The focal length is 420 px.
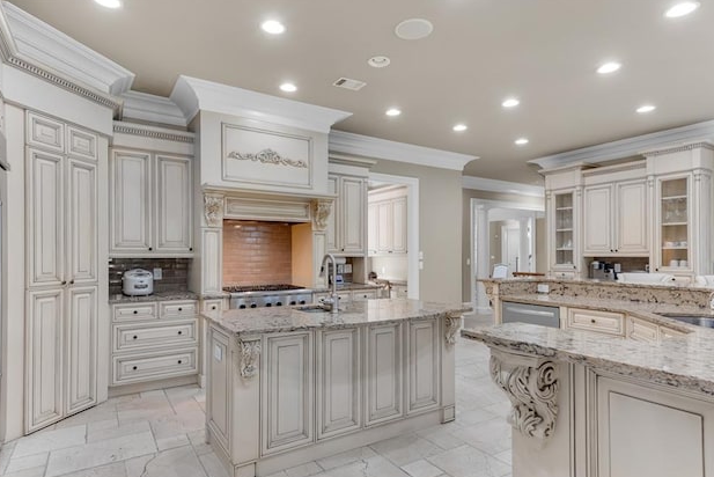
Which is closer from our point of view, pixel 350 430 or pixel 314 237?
pixel 350 430

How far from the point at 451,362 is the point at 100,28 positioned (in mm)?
3499

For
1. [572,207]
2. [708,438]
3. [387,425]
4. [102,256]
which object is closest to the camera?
[708,438]

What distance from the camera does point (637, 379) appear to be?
127 cm

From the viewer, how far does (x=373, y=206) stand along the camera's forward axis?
7.09 meters

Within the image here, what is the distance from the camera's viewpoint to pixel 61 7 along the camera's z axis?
2620mm

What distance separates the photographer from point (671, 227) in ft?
17.4

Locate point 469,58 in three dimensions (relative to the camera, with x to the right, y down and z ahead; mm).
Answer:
(887, -1424, 3312)

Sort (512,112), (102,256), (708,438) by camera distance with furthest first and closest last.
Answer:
(512,112) → (102,256) → (708,438)

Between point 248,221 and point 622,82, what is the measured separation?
401cm

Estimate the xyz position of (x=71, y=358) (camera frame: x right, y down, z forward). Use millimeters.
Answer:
(-2236, 937, 3223)

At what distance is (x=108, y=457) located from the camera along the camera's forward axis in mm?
2595

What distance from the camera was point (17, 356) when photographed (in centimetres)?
282

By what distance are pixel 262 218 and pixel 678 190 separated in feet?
16.7

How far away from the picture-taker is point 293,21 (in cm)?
278

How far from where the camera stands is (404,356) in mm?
2968

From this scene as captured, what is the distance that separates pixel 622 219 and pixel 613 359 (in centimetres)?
538

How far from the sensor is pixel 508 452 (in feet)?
8.89

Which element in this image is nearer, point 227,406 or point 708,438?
point 708,438

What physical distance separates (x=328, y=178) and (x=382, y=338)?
250 cm

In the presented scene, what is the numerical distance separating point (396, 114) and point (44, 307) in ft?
12.1

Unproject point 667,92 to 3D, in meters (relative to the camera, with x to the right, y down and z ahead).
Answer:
(2.95, -1.39, 4.00)

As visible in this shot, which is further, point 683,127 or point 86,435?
point 683,127
